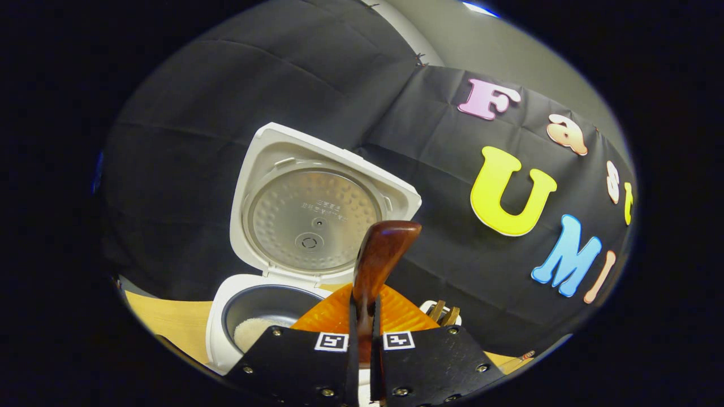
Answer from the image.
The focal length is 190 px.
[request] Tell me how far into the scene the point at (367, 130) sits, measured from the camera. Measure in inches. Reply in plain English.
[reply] Depth: 29.6 in.
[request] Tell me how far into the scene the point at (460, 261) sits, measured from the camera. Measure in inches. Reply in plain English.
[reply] Depth: 21.7 in.
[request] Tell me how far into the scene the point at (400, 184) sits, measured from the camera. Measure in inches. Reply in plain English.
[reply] Depth: 8.7 in.
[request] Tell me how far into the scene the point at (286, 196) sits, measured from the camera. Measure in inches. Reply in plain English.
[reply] Depth: 7.6 in.
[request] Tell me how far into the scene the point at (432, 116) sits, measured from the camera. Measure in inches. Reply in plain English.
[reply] Depth: 24.9 in.
